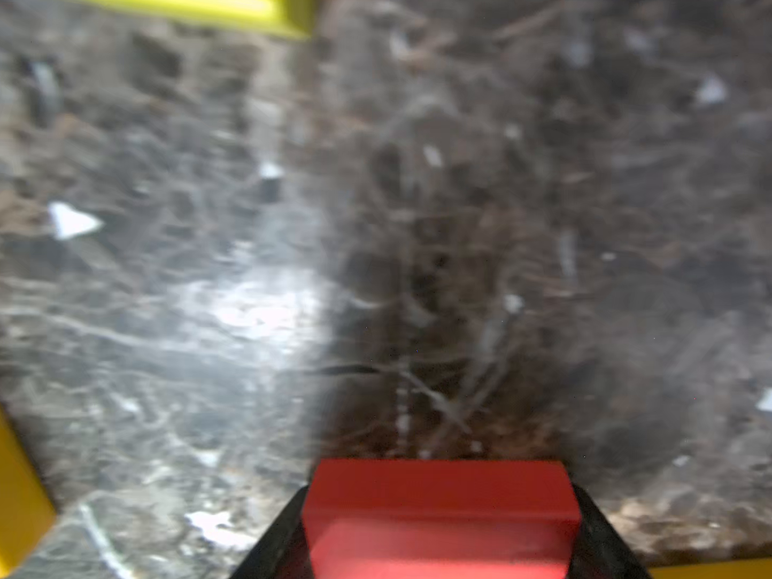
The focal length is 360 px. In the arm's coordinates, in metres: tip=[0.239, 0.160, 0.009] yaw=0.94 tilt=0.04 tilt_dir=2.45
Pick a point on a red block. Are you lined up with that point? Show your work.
Red block: pixel (414, 527)
Spot straight below the gripper: (438, 500)
Error right in the picture: about -0.005 m
Error up in the picture: about 0.010 m, after correcting for the viewing angle (in raw pixels, the point is below the landing spot)
Picture right, in the arm's axes = (cos(yaw), sin(yaw)) = (cos(0.94), sin(0.94)) = (0.590, 0.808)
Picture up, in the arm's axes = (-sin(yaw), cos(yaw)) = (-0.808, 0.590)
Move = error right * picture right + error up * picture up = -0.005 * (0.590, 0.808) + 0.010 * (-0.808, 0.590) = (-0.011, 0.002) m
New position = tip + move = (0.239, 0.160) + (-0.011, 0.002) = (0.228, 0.162) m
Distance to move = sqrt((-0.011)^2 + 0.002^2) = 0.011 m
Lined up (within 0.02 m)? 0.011 < 0.02, so yes
